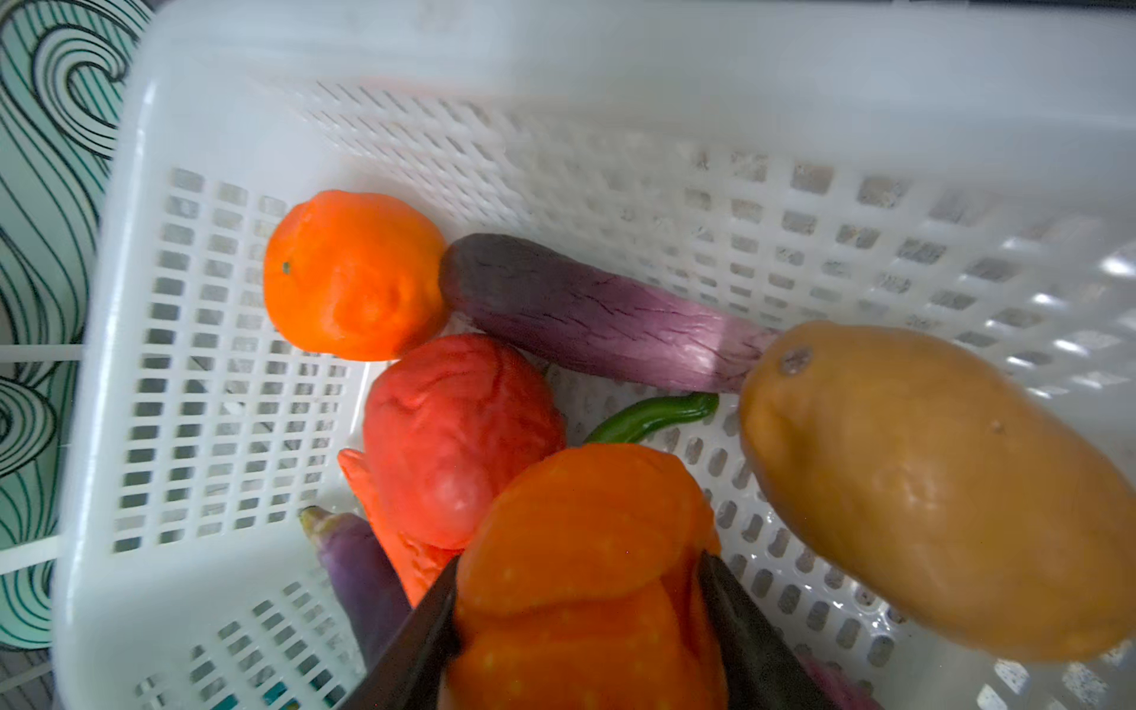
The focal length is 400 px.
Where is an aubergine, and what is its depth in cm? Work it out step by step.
Location: (609, 326)
Endpoints: (583, 372), (618, 275)
Size in the image = sqrt((618 - 583)^2 + (372 - 275)^2) = 103 px
Physical size: about 3.5 cm
Depth = focal length * physical size / size in the image = 400 * 3.5 / 103 = 13.6 cm
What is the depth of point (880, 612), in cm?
13.5
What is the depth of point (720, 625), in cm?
7.6
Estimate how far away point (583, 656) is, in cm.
6.3
